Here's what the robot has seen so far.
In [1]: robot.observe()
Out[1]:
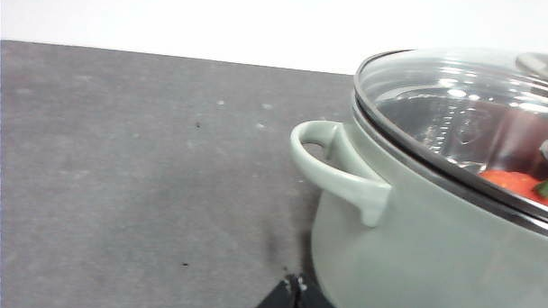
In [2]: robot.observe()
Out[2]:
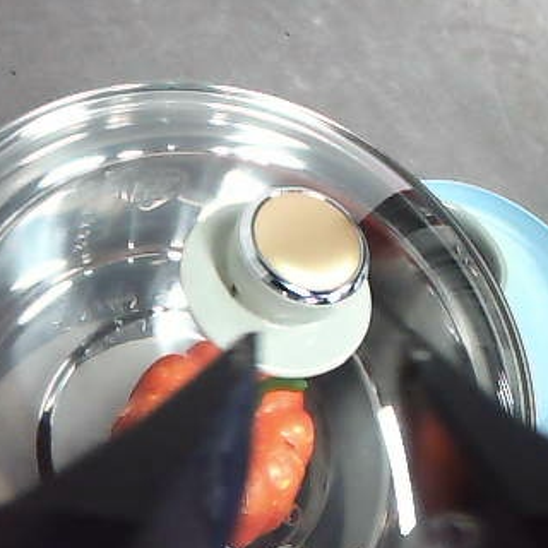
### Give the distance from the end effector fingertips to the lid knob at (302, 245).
approximately 11.9 centimeters

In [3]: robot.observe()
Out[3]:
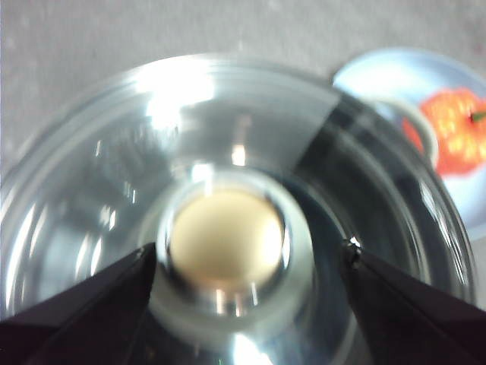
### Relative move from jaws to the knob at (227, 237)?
left 0.7 centimeters, up 1.5 centimeters, back 1.4 centimeters

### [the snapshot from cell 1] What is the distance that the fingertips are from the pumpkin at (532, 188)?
approximately 21.8 centimeters

